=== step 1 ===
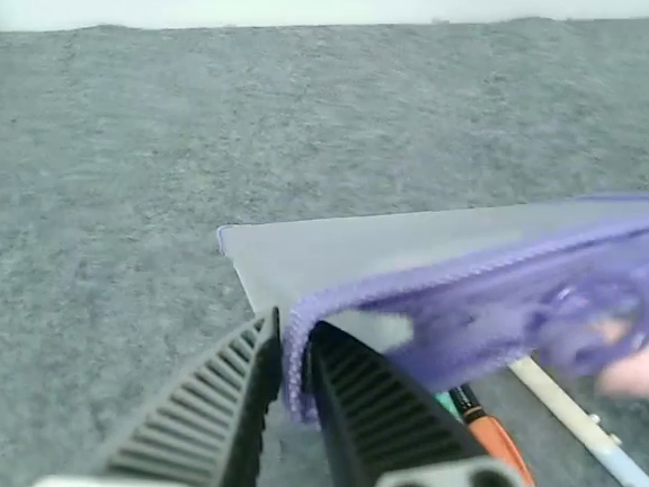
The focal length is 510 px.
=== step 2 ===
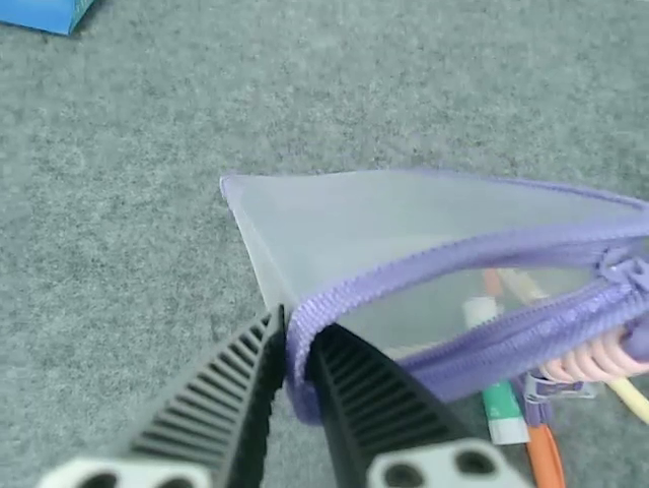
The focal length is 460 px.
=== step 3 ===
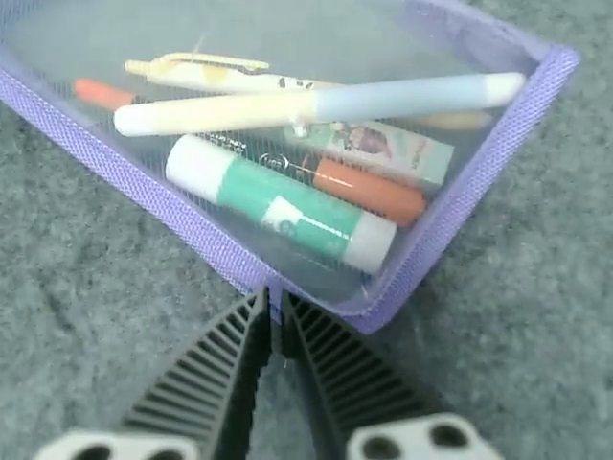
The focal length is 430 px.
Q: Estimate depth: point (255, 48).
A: The distance from the camera to point (255, 48) is 18.4 cm.
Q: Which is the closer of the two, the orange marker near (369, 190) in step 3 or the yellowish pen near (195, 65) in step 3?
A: Of the orange marker near (369, 190) in step 3 and the yellowish pen near (195, 65) in step 3, the lower depth value goes to the orange marker.
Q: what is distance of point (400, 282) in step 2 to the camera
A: The camera is separated from point (400, 282) in step 2 by 11.0 cm.
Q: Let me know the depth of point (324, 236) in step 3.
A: From where the picture was taken, point (324, 236) in step 3 is about 14.2 cm away.
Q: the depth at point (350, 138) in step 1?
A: Point (350, 138) in step 1 has a depth from the camera of 39.2 cm.
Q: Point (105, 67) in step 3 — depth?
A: As far as I can tell, point (105, 67) in step 3 is 18.2 cm from the camera.
